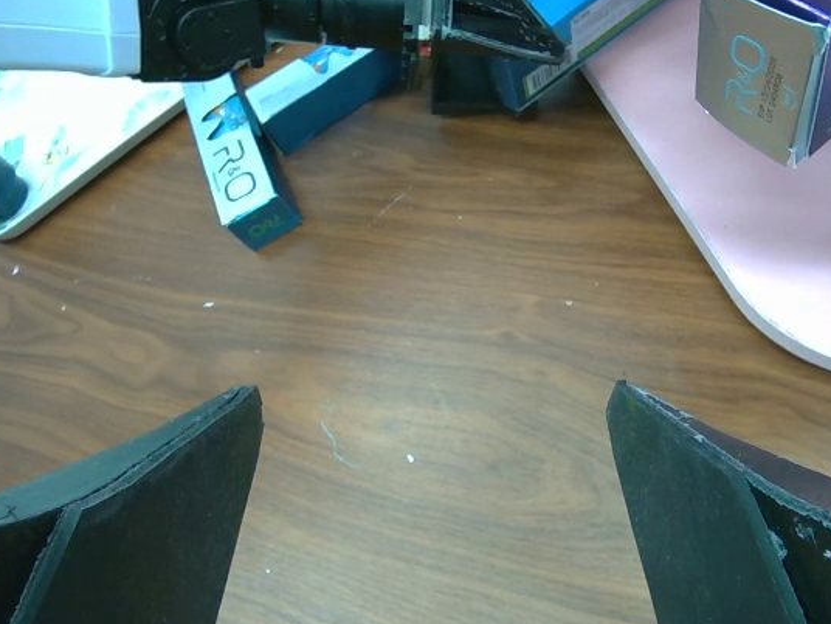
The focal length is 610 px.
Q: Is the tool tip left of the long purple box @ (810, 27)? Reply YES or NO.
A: YES
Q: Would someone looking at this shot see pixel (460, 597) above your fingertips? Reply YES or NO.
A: NO.
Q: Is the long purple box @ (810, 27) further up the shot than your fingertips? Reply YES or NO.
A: YES.
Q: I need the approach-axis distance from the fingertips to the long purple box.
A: 6.1 cm ahead.
